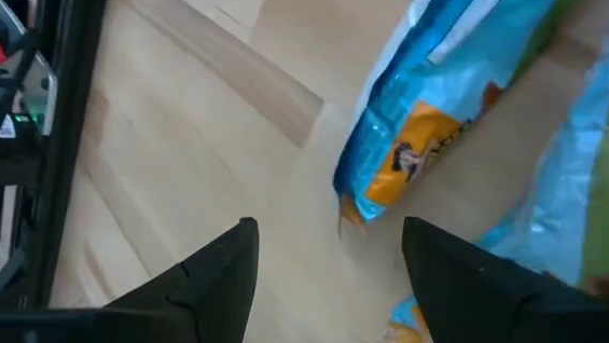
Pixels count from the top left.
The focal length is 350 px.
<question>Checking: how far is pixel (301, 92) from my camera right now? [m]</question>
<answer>Approximately 0.145 metres.</answer>
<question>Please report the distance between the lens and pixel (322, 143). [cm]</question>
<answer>Its depth is about 14.0 centimetres.</answer>
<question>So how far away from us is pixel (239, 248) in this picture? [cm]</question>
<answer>About 8.2 centimetres from the camera.</answer>
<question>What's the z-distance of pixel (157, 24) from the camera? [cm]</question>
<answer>Looks like 20.9 centimetres.</answer>
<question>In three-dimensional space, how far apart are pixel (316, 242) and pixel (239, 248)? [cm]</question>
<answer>It's about 6.8 centimetres.</answer>
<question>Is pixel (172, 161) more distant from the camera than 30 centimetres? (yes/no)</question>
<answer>no</answer>
